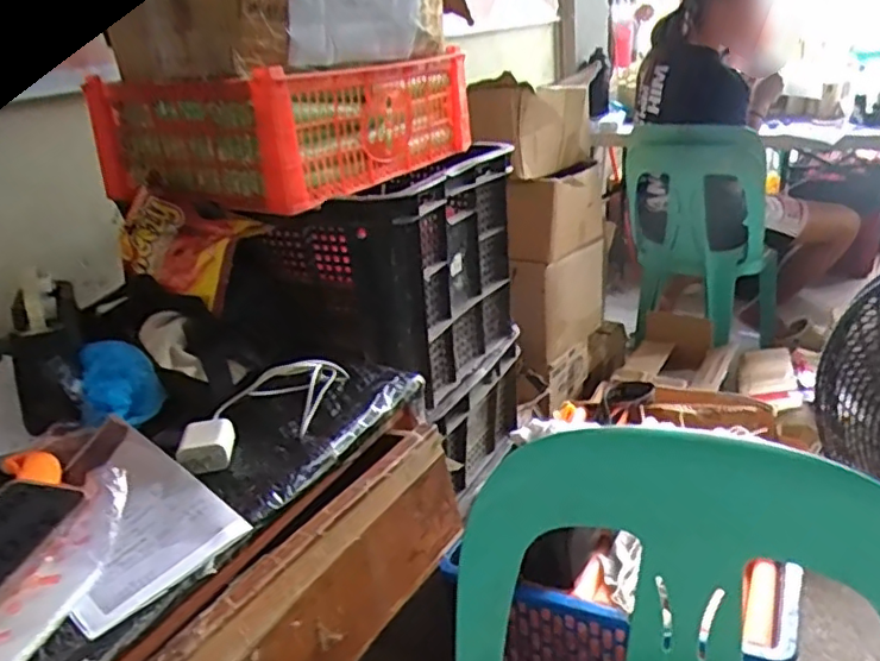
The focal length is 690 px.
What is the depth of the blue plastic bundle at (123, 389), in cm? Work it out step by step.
Edge pixels: (126, 342), (126, 422)
Actual span ≈ 7.8 cm
Span in the image = 422 - 342 = 80 px
Distance = focal length * actual span / span in the image = 690 * 7.8 / 80 = 67.3 cm
